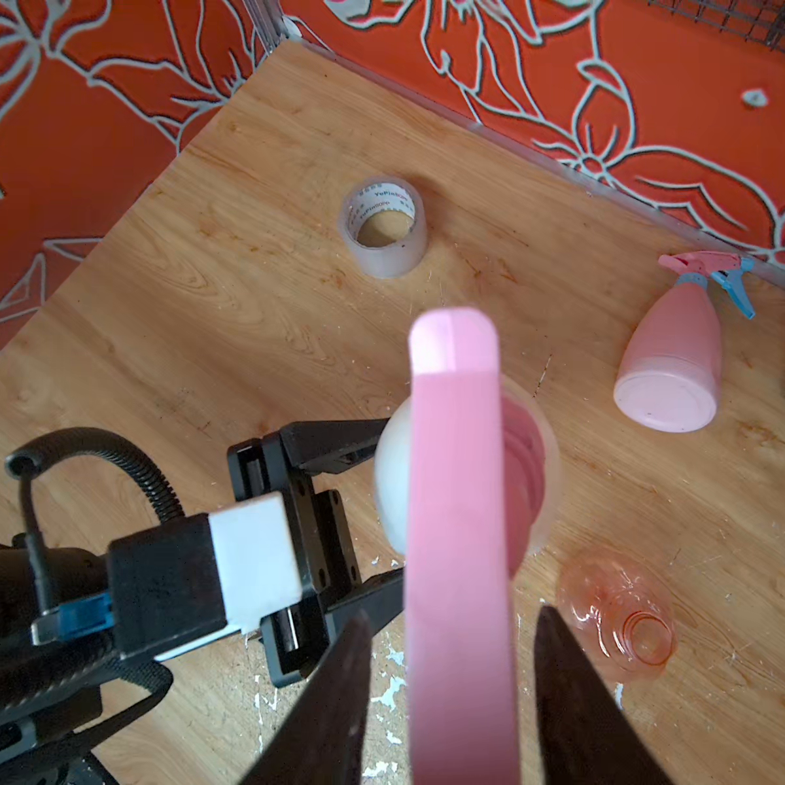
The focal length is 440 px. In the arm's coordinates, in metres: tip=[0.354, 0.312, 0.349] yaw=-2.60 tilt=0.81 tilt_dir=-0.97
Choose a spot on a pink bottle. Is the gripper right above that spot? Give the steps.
Pink bottle: pixel (670, 352)
Going straight down, the gripper lands at: (457, 633)
Offset right in the picture ≈ 0.159 m
Offset up in the picture ≈ 0.161 m
Picture right, in the arm's axes = (cos(yaw), sin(yaw)) = (cos(-2.60), sin(-2.60)) = (-0.857, -0.516)
Picture up, in the arm's axes = (-sin(yaw), cos(yaw)) = (0.516, -0.857)
Move = offset right × picture right + offset up × picture up = 0.159 × (-0.857, -0.516) + 0.161 × (0.516, -0.857) = (-0.053, -0.220) m
Target = tip + move = (0.354, 0.312) + (-0.053, -0.220) = (0.301, 0.092) m
Distance to move = √((-0.053)² + (-0.220)²) = 0.226 m
Lined up (within 0.02 m)? 0.226 ≥ 0.02, so no
